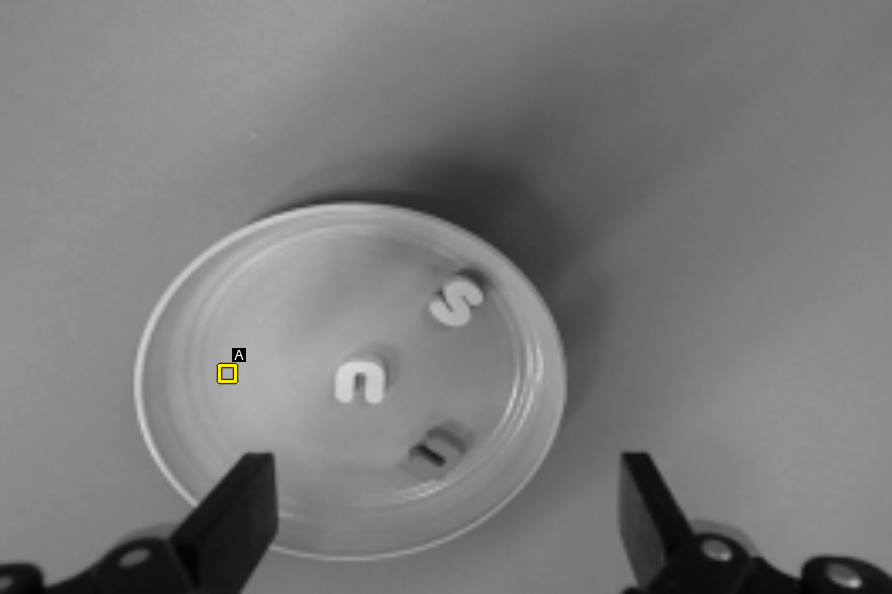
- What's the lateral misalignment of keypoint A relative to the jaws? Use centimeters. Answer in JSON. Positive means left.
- {"left_cm": 11.4}
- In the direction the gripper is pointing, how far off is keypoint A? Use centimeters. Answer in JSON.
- {"estimate_cm": 11.4}
